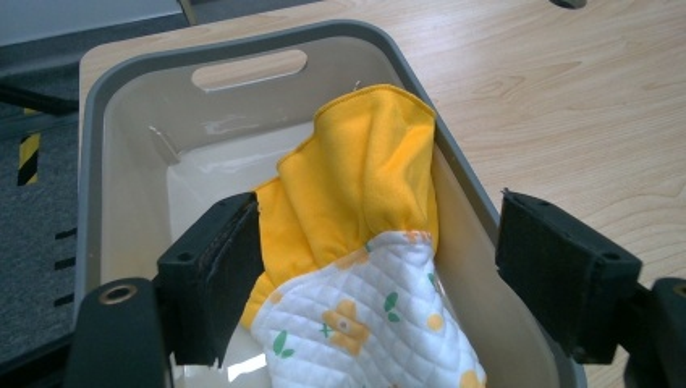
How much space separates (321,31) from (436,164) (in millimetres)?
126

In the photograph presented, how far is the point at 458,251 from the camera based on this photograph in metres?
0.205

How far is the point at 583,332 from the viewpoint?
7.0cm

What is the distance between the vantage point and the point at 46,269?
2.804ft

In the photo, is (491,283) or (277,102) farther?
(277,102)

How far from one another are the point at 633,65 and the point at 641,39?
0.049 meters

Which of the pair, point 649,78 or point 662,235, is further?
point 649,78

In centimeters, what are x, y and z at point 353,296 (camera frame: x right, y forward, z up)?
(0.5, 18.8, -5.5)

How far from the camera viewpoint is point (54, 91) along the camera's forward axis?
3.701 ft

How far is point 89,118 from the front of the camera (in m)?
0.197

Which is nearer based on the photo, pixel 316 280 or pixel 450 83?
pixel 316 280

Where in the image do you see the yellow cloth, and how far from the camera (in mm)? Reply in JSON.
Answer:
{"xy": [364, 180], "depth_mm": 170}

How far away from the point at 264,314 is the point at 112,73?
17.6 centimetres

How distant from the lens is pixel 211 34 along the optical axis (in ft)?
1.235

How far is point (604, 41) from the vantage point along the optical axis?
381 mm

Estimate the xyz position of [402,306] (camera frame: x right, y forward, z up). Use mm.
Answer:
(27, 159, -51)

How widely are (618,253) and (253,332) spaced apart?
18.9cm

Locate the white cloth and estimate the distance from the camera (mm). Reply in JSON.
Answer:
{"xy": [381, 324], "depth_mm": 173}

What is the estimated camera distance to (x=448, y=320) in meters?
0.158
